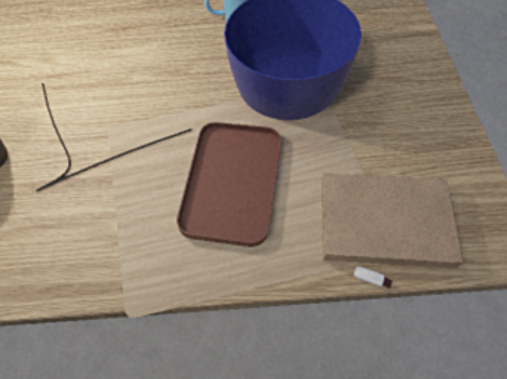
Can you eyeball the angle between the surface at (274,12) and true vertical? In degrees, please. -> 7
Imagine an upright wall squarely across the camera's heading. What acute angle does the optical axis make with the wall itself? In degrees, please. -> 30
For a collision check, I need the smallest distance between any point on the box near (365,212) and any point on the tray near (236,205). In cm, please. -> 7
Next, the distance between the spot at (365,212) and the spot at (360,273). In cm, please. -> 9
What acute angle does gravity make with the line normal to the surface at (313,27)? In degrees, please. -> 80
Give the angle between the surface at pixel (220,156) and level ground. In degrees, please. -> 0
